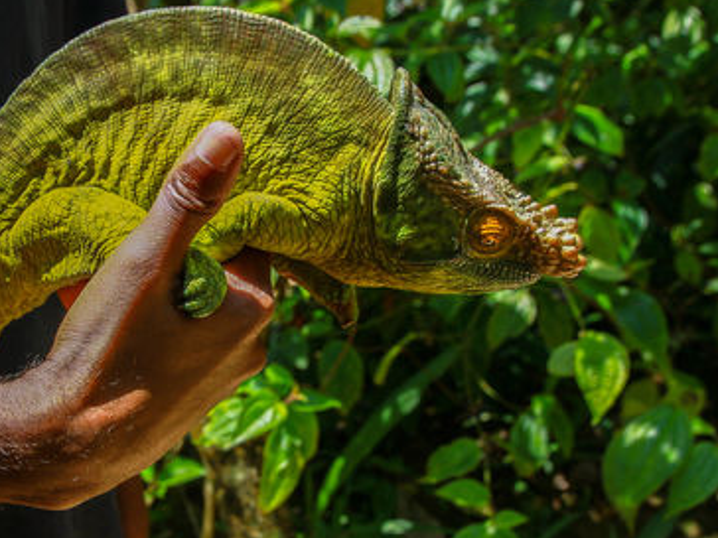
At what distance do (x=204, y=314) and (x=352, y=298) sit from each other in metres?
0.42

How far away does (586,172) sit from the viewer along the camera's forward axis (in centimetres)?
310

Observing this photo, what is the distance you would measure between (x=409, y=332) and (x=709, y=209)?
0.96m

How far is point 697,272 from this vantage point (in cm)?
342

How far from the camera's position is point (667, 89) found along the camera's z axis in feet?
10.6

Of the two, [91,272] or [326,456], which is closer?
[91,272]

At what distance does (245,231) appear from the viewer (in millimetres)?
1290

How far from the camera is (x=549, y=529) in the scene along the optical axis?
3.54m

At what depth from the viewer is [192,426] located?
112 centimetres

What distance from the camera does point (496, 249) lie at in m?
1.36

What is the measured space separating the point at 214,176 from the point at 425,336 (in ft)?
7.08

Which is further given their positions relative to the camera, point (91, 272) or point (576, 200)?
point (576, 200)

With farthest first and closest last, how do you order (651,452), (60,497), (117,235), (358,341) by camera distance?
1. (358,341)
2. (651,452)
3. (117,235)
4. (60,497)

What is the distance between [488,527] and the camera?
8.59ft

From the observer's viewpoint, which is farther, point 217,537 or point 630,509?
point 217,537

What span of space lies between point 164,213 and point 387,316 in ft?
6.82

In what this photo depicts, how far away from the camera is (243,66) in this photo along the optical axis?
4.38 feet

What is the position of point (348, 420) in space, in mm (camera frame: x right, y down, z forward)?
(-33, 456, 3596)

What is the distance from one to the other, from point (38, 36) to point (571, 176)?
5.80 feet

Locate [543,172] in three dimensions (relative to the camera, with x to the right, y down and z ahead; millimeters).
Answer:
(415, -218, 2792)

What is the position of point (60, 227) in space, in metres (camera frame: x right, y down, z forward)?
(-0.32, -0.04, 1.27)

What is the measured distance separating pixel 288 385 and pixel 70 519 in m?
0.89

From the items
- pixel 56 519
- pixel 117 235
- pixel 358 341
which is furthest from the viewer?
pixel 358 341
